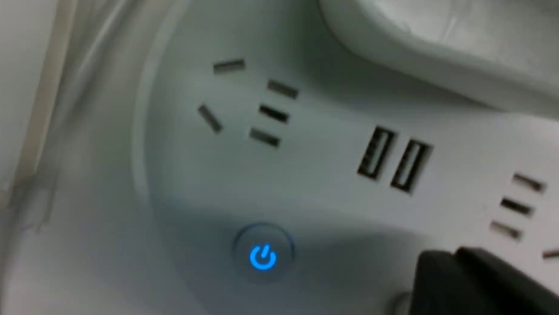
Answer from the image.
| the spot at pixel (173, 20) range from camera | 5.1 inches |
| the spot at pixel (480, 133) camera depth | 5.1 inches |
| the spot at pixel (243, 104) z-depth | 5.2 inches |
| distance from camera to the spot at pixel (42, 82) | 4.9 inches |
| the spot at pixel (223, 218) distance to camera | 5.4 inches |
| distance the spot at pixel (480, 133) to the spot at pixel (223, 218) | 2.6 inches |
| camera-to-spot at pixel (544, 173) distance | 5.2 inches |
